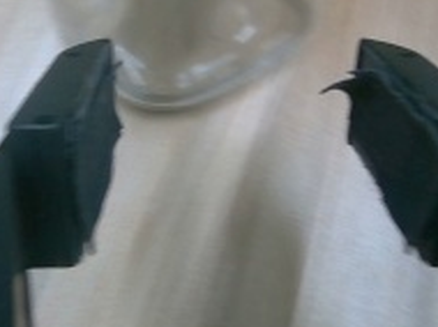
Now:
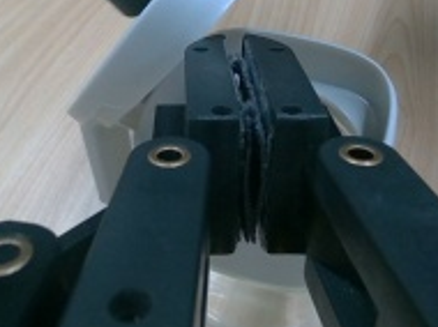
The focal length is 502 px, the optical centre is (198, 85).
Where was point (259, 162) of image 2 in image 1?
on the gripper
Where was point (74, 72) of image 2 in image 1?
out of view
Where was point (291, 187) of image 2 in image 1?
on the gripper
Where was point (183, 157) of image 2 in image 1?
on the gripper
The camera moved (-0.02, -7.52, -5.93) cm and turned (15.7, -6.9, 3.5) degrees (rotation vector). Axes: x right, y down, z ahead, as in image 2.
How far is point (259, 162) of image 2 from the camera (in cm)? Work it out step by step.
Match in image 1: it moves with the camera, so can't triangulate
Estimated depth ≈ 8.6 cm
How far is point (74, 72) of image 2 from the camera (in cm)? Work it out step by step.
Match in image 1: out of view, so can't triangulate
Estimated depth ≈ 34.0 cm
